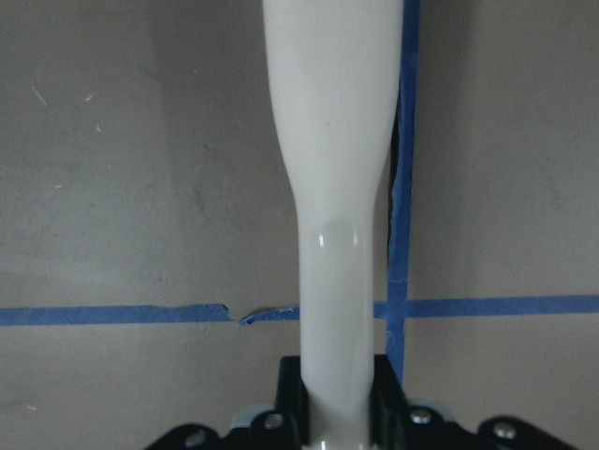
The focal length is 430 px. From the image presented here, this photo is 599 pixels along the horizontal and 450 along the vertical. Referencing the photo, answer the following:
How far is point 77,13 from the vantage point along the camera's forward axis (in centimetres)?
17.5

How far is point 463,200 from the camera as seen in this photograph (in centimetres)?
19.7

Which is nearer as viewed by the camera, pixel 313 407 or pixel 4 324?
pixel 313 407

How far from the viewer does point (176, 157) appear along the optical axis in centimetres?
19.3

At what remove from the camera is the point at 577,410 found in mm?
233

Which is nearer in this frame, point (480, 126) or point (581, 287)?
point (480, 126)

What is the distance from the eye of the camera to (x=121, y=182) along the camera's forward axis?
0.196 metres

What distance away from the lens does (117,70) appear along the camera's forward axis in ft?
0.596

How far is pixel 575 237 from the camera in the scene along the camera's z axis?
202mm

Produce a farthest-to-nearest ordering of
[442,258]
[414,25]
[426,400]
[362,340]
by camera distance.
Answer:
1. [426,400]
2. [442,258]
3. [414,25]
4. [362,340]

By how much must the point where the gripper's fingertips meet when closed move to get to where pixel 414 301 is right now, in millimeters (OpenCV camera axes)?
(43, -21, 53)

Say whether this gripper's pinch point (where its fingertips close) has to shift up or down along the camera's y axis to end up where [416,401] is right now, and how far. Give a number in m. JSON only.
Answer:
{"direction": "down", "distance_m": 0.036}

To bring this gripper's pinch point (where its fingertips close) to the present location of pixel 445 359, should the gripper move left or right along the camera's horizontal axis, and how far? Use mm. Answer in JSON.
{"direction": "right", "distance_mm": 62}

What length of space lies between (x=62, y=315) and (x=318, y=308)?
0.159 m

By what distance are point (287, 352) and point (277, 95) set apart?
0.475 feet

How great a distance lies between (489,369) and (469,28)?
0.541ft

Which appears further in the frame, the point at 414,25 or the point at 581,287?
the point at 581,287

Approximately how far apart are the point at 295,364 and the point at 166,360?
0.106m

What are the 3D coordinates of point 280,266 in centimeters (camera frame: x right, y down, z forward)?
(-1.0, 1.9, 20.9)

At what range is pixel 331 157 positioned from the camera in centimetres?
11.5

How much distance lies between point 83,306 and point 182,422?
0.272 ft

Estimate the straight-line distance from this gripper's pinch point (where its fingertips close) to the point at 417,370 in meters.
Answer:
0.083

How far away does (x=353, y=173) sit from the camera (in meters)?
0.117

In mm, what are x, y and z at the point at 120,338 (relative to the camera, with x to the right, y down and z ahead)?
(-92, 57, 222)

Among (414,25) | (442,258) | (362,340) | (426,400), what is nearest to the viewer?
(362,340)

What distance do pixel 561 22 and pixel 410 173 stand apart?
8.3 cm

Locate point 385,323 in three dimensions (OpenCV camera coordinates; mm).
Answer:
(42, 49, 217)
